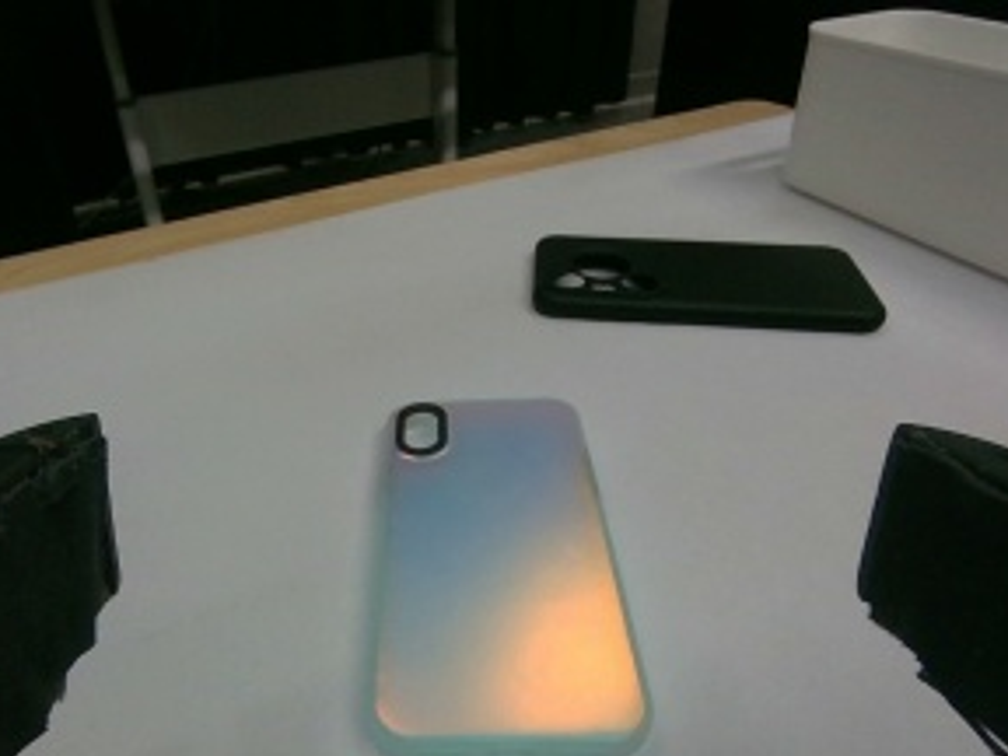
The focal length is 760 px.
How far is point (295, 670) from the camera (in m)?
0.218
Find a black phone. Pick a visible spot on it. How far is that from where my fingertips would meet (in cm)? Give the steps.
Where the fingertips would meet: at (481, 471), depth ~ 11.4 cm
Black phone: at (666, 281), depth ~ 37.6 cm
Ahead = object depth - fingertip depth = 37.6 - 11.4 = 26.2 cm
Right of the fingertips ~ 11.4 cm
Down from the fingertips ~ -7.6 cm
Distance = sqrt(ahead**2 + right**2 + down**2) = sqrt(26.2**2 + 11.4**2 + (-7.6)**2) = 29.6 cm
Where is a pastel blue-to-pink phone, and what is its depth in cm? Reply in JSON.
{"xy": [505, 684], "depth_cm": 21.1}
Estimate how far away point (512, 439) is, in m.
0.296
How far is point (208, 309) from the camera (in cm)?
38.5
